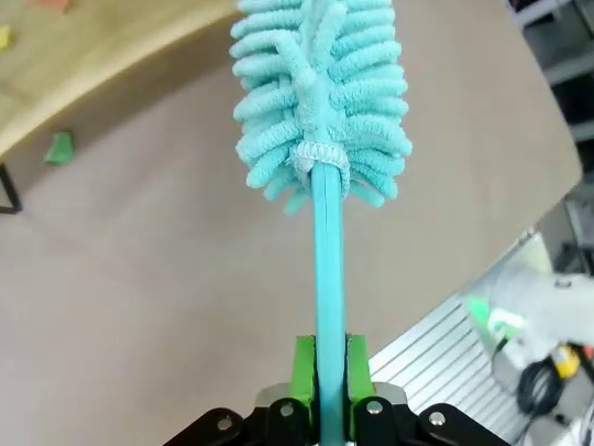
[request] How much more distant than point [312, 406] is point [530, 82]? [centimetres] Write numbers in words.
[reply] Forty-seven centimetres.
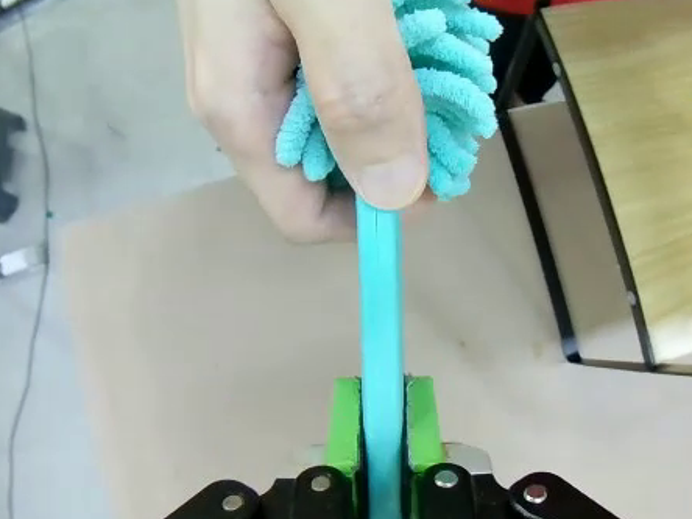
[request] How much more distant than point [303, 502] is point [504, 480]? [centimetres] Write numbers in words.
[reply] Thirty centimetres.
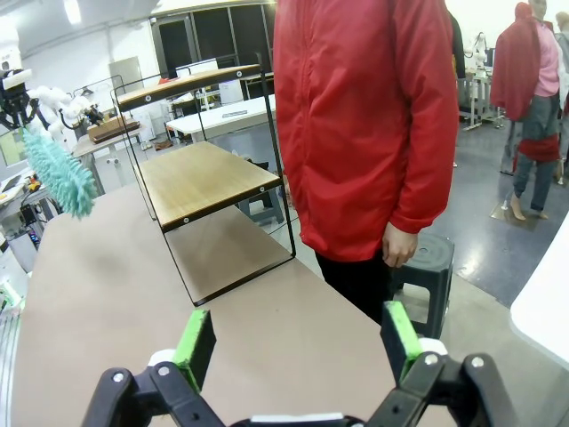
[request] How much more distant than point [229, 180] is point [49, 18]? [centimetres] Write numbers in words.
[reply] Two hundred sixty-six centimetres.
